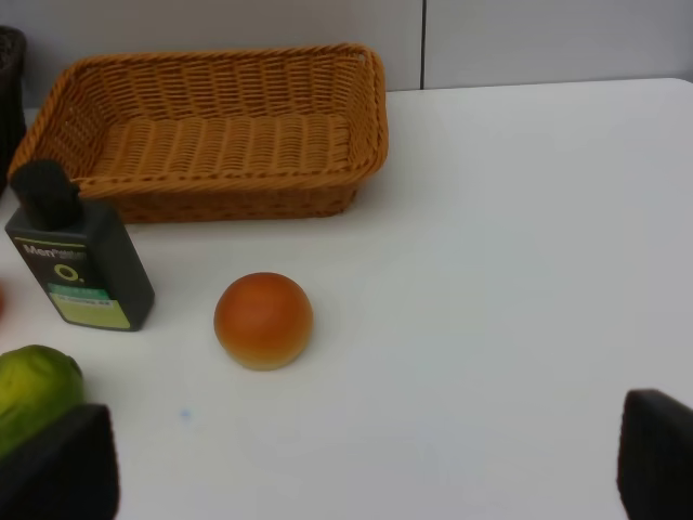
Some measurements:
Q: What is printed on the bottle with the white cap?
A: The bottle's cap is black, not white, and its label has text starting with "Men".
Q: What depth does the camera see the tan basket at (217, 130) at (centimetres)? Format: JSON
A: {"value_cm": 63.3}
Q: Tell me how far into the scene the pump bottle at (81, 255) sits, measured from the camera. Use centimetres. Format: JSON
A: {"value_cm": 40.8}
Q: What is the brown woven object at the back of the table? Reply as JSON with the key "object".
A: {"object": "basket"}
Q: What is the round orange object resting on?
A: It is resting on the white tabletop.
